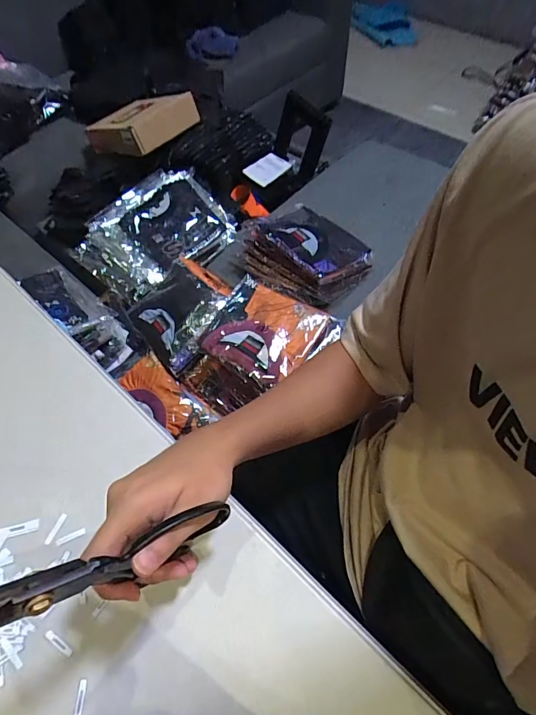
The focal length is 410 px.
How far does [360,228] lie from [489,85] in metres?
1.98

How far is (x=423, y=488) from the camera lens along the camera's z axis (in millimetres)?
414

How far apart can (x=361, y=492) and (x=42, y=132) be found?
140.7cm

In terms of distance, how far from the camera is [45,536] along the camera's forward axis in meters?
0.36

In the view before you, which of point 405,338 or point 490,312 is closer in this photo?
point 490,312

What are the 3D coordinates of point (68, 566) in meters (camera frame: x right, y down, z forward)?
(-0.118, 0.124, 0.241)

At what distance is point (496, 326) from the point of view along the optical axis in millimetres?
315

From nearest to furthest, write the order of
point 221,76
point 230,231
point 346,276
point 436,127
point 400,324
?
point 400,324, point 346,276, point 230,231, point 221,76, point 436,127

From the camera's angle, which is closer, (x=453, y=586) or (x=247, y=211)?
(x=453, y=586)

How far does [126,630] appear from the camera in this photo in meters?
0.32

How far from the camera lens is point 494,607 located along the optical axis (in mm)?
337

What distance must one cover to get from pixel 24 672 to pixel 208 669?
14.4 centimetres

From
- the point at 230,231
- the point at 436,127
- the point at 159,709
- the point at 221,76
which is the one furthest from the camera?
the point at 436,127

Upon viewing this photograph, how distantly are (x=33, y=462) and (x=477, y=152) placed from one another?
477 mm

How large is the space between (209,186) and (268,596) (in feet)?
3.76

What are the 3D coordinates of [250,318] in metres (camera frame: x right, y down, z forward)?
(-0.034, -0.077, 0.796)

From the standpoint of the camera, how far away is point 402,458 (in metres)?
0.44

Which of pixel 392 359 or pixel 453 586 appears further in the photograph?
pixel 392 359

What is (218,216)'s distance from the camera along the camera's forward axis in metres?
1.03

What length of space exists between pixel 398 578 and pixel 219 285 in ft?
2.09

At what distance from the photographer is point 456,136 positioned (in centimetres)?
202.3

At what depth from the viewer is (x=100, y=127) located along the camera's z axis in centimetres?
115.7

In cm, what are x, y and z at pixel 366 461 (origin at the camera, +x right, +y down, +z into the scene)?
(12.4, 13.2, 51.3)
